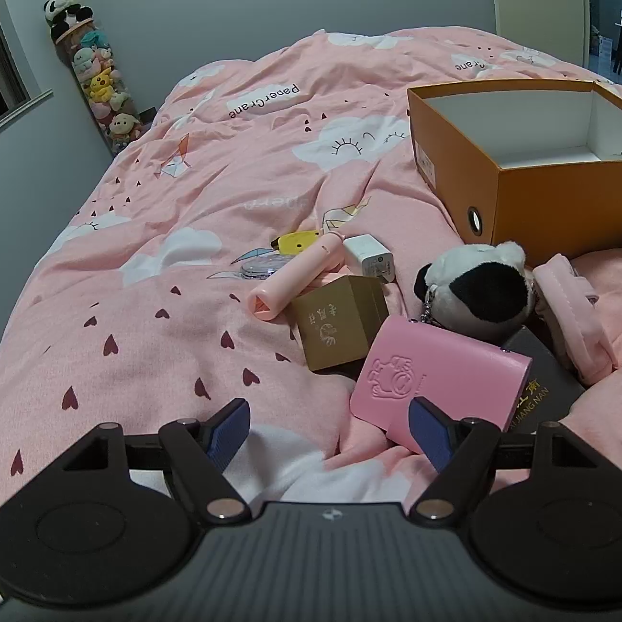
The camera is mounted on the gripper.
Pushing it away from the image centre, which direction does the plush toy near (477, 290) go: right or left?
right
From the point of view of a person staring straight into this camera, is the plush toy toward their left or right?
left
